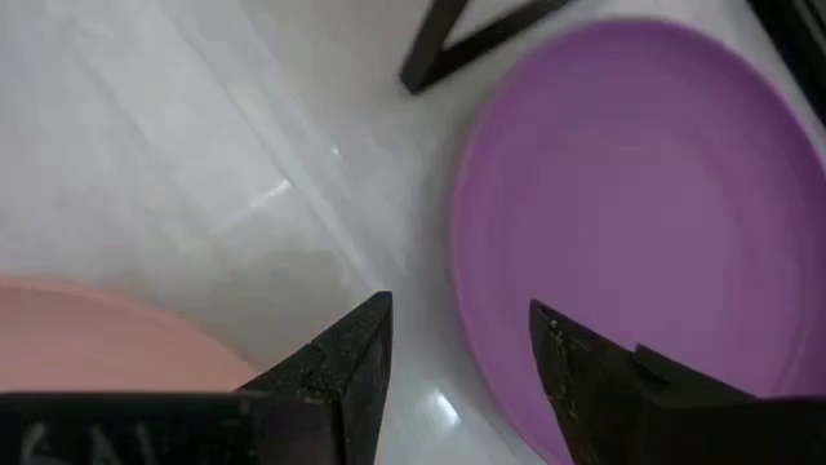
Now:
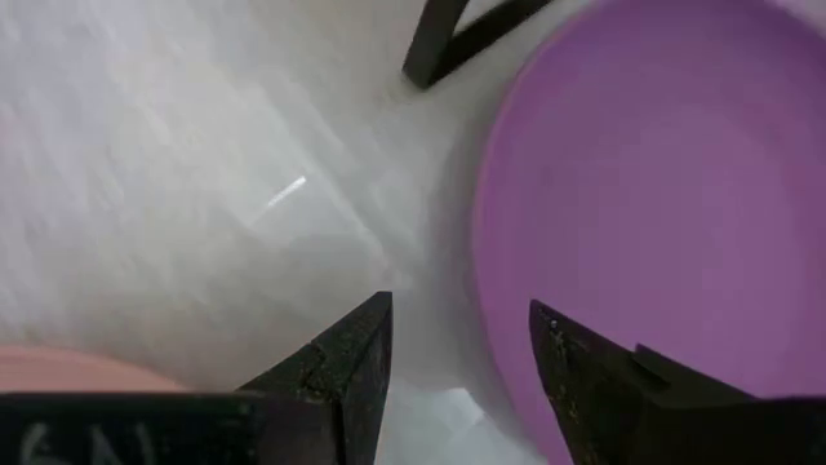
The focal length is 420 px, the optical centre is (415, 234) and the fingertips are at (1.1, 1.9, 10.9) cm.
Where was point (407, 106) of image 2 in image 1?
[398, 110]
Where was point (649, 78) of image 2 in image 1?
[611, 99]
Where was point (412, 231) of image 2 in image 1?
[391, 233]
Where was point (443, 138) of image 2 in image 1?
[429, 142]
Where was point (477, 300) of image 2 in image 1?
[457, 299]
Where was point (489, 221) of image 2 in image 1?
[464, 223]
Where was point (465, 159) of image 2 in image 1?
[447, 162]
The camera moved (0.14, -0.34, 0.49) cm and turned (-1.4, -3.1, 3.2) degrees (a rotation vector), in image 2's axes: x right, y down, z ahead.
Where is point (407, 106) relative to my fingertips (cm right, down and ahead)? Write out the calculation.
Match in image 1: (398, 110)
Lens distortion: small
Corrected for the turn = (398, 110) rotated by (1.4, 3.1, -3.2) degrees = (413, 99)
Disparity in y = 99 − 106 = -7 px, too small to triangulate
Depth by eye ≈ 14.5 cm
Right of the camera = (x − centre x) × depth / focal length = (407 − 415) × 14.5 / 420 = -0.3 cm
Down from the camera = (y − centre y) × depth / focal length = (106 − 234) × 14.5 / 420 = -4.4 cm
From the fingertips = (right, down, depth) − fingertips = (-0.3, -4.4, 14.5) − (1.1, 1.9, 10.9) = (-1.4, -6.3, 3.6) cm
Between the fingers? no
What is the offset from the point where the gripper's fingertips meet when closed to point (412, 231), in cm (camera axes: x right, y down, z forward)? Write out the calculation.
Match in image 1: (391, 233)
Lens distortion: small
Corrected for the turn = (391, 233) rotated by (1.4, 3.1, -3.2) degrees = (413, 223)
Disparity in y = 223 − 231 = -8 px, too small to triangulate
Depth by eye ≈ 14.3 cm
Right of the camera = (x − centre x) × depth / focal length = (412 − 415) × 14.3 / 420 = -0.1 cm
Down from the camera = (y − centre y) × depth / focal length = (231 − 234) × 14.3 / 420 = -0.1 cm
From the fingertips = (right, down, depth) − fingertips = (-0.1, -0.1, 14.3) − (1.1, 1.9, 10.9) = (-1.2, -2.0, 3.4) cm
Between the fingers? no
